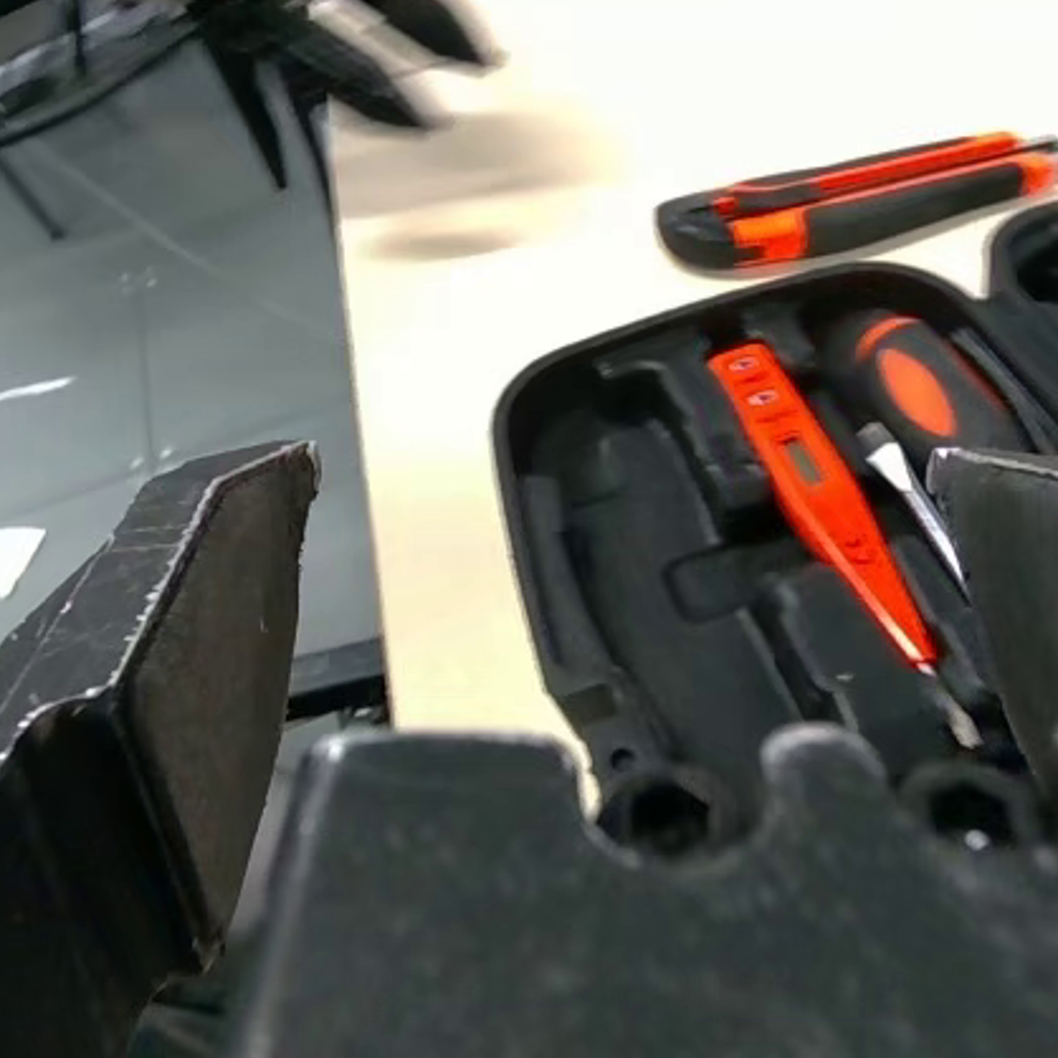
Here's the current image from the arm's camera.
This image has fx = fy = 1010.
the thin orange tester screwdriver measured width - 0.8 inches
